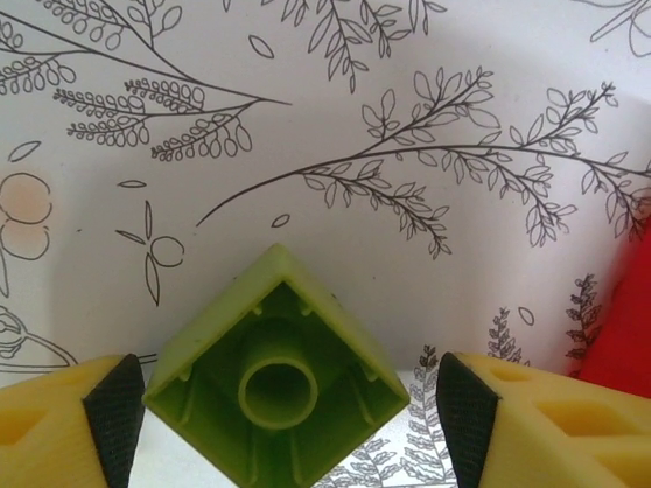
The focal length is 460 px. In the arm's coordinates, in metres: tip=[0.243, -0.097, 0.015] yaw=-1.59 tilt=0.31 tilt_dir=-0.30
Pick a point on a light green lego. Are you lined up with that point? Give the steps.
Light green lego: at (278, 336)
Going straight down, the gripper lands at: (290, 374)
Error right in the picture ≈ -0.003 m
Error up in the picture ≈ 0.013 m
Picture right, in the arm's axes = (cos(yaw), sin(yaw)) = (cos(-1.59), sin(-1.59)) = (-0.019, -1.000)
Picture up, in the arm's axes = (-sin(yaw), cos(yaw)) = (1.000, -0.019)
Move = error right × picture right + error up × picture up = -0.003 × (-0.019, -1.000) + 0.013 × (1.000, -0.019) = (0.013, 0.003) m
New position = tip + move = (0.243, -0.097) + (0.013, 0.003) = (0.256, -0.094) m
Length of the move = √(0.013² + 0.003²) = 0.013 m
Lined up (within 0.02 m)? 0.013 < 0.02, so yes
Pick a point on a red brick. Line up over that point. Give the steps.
Red brick: at (625, 325)
Going straight down, the gripper lands at: (290, 374)
Error right in the picture ≈ 0.068 m
Error up in the picture ≈ 0.009 m
Picture right, in the arm's axes = (cos(yaw), sin(yaw)) = (cos(-1.59), sin(-1.59)) = (-0.019, -1.000)
Picture up, in the arm's axes = (-sin(yaw), cos(yaw)) = (1.000, -0.019)
Move = error right × picture right + error up × picture up = 0.068 × (-0.019, -1.000) + 0.009 × (1.000, -0.019) = (0.008, -0.068) m
New position = tip + move = (0.243, -0.097) + (0.008, -0.068) = (0.251, -0.165) m
Length of the move = √(0.008² + (-0.068)²) = 0.068 m
Lined up before moving (within 0.02 m)? 0.068 ≥ 0.02, so no
